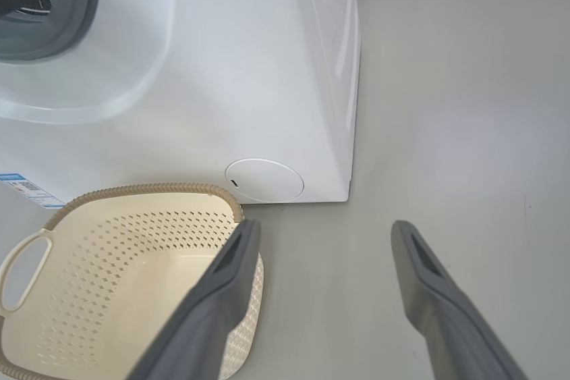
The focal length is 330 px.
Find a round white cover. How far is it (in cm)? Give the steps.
Pixel: (264, 179)
Endpoints: (228, 180), (302, 180)
Span in pixels = 302 - 228 = 74 px
Real span ≈ 9.9 cm
Distance = focal length × real span / span in pixels = 330 × 9.9 / 74 = 44.1 cm
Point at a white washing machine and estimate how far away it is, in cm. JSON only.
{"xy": [235, 66], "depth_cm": 28.5}
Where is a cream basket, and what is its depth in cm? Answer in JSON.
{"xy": [106, 284], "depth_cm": 45.1}
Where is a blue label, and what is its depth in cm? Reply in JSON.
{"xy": [22, 185], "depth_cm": 52.0}
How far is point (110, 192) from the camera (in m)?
0.407
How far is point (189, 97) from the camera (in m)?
0.322
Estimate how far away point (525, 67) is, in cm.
55.0
